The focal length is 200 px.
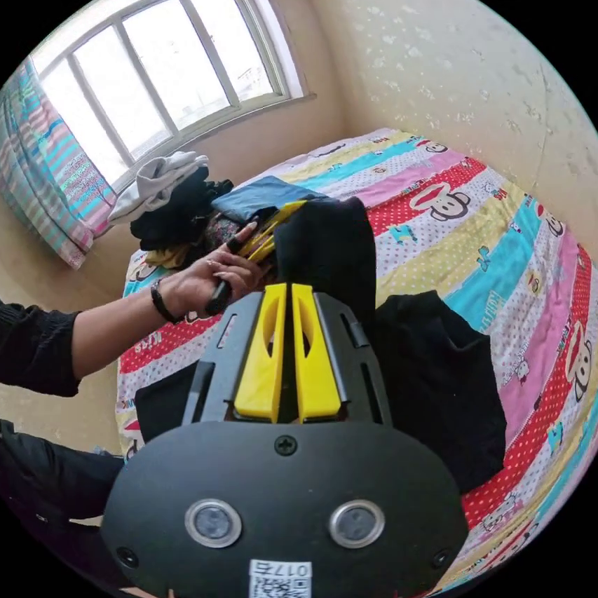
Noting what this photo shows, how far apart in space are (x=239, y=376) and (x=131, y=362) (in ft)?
1.939

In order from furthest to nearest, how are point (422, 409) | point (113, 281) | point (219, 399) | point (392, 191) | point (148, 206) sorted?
point (113, 281) > point (392, 191) > point (148, 206) > point (422, 409) > point (219, 399)

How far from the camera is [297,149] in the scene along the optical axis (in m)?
1.122

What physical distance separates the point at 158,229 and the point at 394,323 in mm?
645

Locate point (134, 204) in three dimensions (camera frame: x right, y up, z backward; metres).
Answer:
(-0.417, 0.243, -0.356)

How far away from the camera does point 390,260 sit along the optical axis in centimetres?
41.3

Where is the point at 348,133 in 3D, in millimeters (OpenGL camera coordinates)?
(398, 1239, -1149)

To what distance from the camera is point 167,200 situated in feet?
1.363

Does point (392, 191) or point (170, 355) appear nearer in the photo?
point (170, 355)

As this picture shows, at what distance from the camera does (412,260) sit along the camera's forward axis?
0.399 m

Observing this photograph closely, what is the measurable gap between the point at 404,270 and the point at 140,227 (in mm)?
735

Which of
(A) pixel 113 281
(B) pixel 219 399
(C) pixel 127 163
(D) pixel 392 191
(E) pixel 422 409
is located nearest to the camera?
(B) pixel 219 399

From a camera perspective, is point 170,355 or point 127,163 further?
point 127,163

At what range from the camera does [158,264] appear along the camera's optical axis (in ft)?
1.965

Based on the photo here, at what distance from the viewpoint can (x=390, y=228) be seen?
470 mm

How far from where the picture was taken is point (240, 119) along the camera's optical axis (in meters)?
0.850

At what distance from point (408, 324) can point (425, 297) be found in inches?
2.59

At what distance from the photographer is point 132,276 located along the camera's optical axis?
0.619m

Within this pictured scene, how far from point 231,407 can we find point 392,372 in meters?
0.295

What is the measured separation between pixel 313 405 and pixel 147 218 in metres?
0.634

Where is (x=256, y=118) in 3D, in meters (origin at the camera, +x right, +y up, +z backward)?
(-0.240, 1.113, -0.880)

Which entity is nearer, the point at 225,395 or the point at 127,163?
the point at 225,395

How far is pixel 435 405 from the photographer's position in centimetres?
24.2
